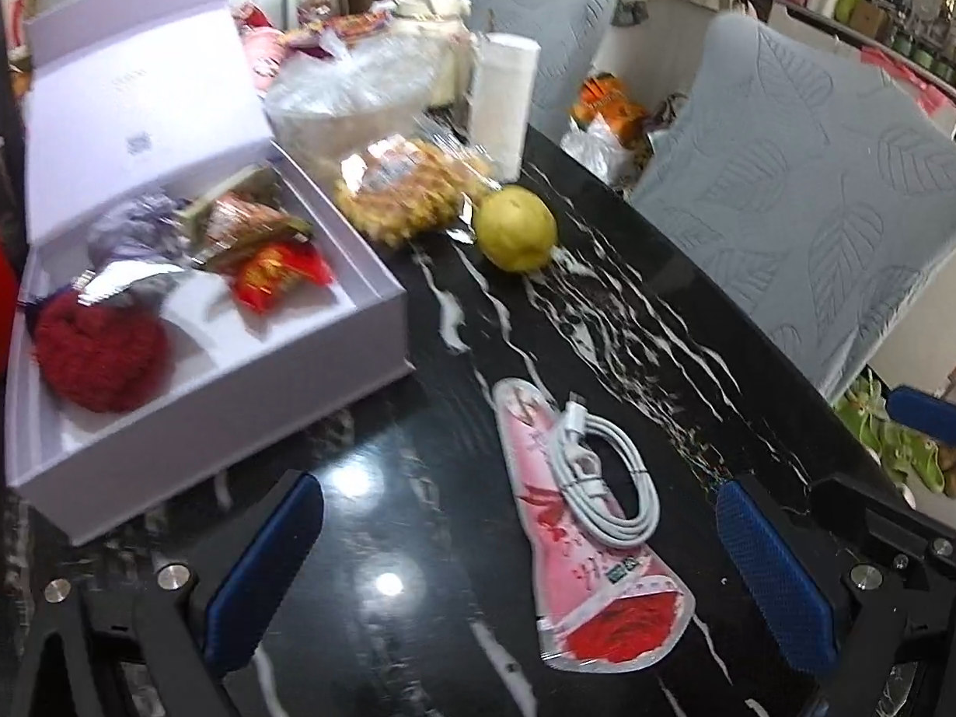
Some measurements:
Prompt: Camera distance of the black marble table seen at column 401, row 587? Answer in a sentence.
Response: The distance from the camera to the black marble table seen at column 401, row 587 is 0.179 m.

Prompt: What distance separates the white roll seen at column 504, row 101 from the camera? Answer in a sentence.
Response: In camera coordinates, the white roll seen at column 504, row 101 has a depth of 0.368 m.

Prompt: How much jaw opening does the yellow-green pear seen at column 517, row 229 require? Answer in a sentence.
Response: The width of the yellow-green pear seen at column 517, row 229 is 0.062 m.

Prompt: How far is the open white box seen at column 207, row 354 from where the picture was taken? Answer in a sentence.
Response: The distance from the camera to the open white box seen at column 207, row 354 is 0.242 m.

